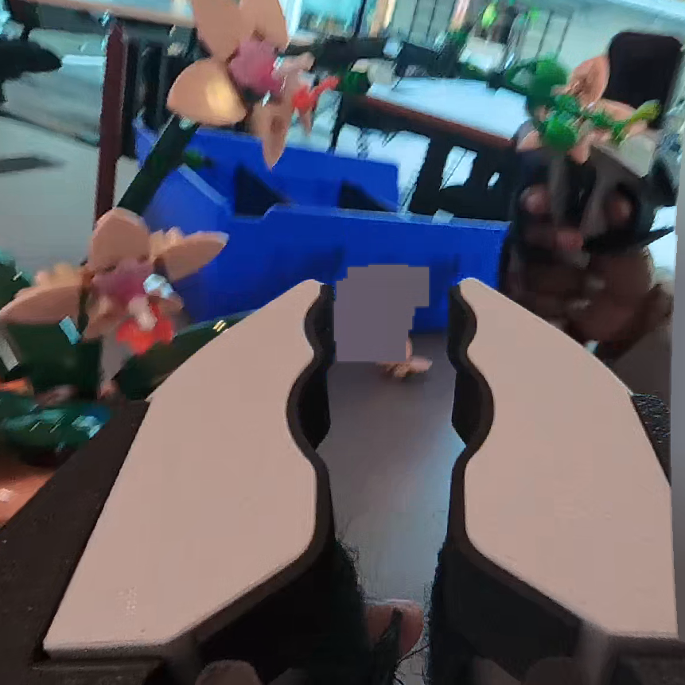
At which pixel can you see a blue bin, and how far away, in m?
(314, 230), 0.433 m

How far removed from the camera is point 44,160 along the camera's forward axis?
75.8cm

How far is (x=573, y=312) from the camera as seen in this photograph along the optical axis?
1.076 ft

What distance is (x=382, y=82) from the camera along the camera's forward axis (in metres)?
2.23

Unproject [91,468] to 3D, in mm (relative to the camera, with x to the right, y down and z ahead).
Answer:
(-31, 16, 86)

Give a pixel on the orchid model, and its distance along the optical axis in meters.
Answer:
(115, 287), 0.172 meters

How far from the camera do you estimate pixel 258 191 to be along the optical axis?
0.56 meters

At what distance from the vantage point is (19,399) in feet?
0.71

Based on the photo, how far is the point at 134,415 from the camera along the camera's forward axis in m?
0.10

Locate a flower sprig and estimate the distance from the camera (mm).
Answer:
(578, 106), 238 mm

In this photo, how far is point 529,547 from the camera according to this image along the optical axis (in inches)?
2.78

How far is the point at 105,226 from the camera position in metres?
0.16
